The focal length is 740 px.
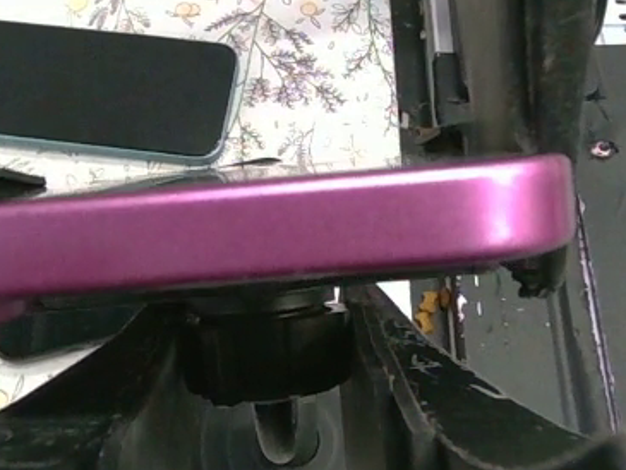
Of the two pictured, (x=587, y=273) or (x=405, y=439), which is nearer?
(x=405, y=439)

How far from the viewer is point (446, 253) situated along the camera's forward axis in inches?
2.51

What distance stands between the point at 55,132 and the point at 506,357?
239 millimetres

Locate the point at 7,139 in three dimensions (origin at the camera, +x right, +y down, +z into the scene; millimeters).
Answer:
(-153, -48, 362)

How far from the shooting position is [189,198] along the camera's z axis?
0.206 ft

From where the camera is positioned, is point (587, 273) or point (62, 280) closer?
point (62, 280)

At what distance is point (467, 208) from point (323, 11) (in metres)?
0.362

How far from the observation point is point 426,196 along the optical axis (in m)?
0.063

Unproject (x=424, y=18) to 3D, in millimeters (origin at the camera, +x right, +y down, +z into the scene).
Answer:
(61, -120, 403)

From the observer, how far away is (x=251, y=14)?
40.2cm

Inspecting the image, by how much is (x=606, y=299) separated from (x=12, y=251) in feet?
1.025

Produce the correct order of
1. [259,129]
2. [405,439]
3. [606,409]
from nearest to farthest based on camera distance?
[405,439]
[606,409]
[259,129]

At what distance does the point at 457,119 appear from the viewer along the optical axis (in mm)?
375

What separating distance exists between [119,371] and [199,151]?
276 mm

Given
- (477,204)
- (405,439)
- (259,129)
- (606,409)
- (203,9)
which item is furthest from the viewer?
(203,9)

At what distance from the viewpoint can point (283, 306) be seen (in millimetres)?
111

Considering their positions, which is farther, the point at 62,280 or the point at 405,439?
the point at 62,280

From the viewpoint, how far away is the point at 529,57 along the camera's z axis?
0.076 meters

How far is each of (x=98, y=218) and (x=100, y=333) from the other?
27.2 cm

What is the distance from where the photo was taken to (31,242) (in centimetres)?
6.3

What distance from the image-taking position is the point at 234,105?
1.237 ft

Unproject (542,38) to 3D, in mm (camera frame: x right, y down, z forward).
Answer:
(23, -20, 74)

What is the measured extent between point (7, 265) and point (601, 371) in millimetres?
301
